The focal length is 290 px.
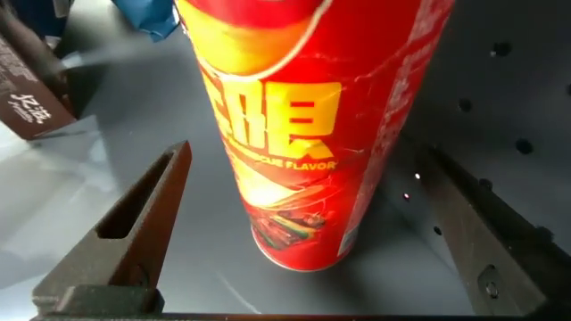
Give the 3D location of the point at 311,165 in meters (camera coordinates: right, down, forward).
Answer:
(0.008, 0.002, 0.080)

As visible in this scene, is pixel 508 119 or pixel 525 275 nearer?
pixel 525 275

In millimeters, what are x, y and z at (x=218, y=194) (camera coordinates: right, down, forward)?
(-50, 26, 218)

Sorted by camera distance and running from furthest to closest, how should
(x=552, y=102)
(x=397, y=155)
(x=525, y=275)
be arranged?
(x=397, y=155), (x=552, y=102), (x=525, y=275)

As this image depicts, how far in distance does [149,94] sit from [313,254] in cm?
21.9

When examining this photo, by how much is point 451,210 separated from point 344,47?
0.235 ft

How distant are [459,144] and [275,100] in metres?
0.095

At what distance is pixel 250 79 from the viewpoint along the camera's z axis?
0.063 m

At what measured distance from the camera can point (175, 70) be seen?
28.8 centimetres

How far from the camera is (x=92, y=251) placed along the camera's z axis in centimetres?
7.0

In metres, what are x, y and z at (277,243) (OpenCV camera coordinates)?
(-0.003, 0.039, 0.136)

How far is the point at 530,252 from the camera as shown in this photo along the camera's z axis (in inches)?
2.77

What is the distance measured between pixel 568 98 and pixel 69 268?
138mm

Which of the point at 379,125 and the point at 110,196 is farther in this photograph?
the point at 110,196

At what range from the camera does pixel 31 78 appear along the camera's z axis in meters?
0.213

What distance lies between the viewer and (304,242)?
4.97 inches

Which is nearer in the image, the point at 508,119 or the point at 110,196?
the point at 508,119

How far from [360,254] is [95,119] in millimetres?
243

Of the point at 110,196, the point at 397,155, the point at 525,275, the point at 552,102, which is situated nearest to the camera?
the point at 525,275

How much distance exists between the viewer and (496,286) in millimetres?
74

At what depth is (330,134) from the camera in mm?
72

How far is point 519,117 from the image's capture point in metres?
0.096

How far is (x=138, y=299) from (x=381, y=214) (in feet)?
0.527
